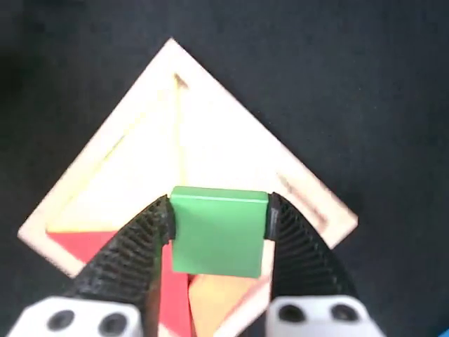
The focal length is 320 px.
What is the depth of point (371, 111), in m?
0.156
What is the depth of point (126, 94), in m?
0.151
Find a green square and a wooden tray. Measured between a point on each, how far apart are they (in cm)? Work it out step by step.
Green square: at (218, 235), depth ≈ 12.6 cm
Wooden tray: at (316, 203), depth ≈ 15.9 cm
Gap in the image plane ≈ 4.9 cm
Depth gap = 15.9 − 12.6 = 3.3 cm
Straight-line distance = √(gap in the image plane² + depth gap²) = √(4.9² + 3.3²) = 5.9 cm
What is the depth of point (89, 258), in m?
0.162
